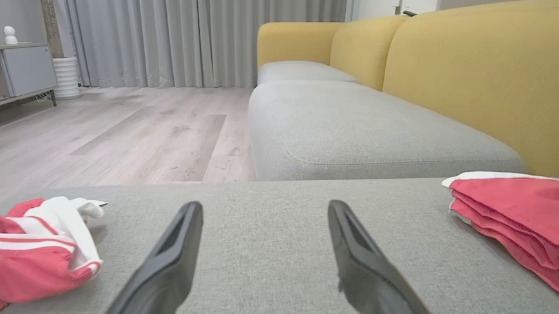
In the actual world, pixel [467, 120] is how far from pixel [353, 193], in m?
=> 0.767 metres.
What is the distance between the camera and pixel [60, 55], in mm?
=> 2851 millimetres.
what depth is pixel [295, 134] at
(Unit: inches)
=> 29.7 inches.
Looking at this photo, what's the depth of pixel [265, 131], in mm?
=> 930 millimetres.
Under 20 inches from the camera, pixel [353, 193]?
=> Yes.
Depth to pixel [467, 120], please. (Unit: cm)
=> 98.8 centimetres.
